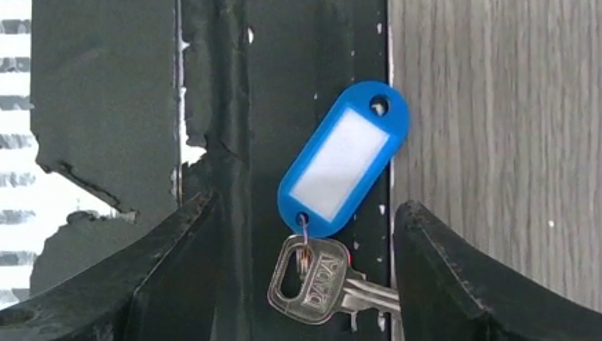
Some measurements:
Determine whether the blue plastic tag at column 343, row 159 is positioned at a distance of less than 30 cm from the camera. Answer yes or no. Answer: yes
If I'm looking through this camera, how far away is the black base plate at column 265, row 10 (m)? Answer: 0.171
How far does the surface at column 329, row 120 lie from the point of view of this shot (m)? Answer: 0.168
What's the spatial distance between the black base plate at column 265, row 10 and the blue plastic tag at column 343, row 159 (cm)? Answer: 4.9
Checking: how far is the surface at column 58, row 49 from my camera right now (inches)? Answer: 6.7
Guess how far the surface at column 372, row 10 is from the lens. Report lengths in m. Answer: 0.171
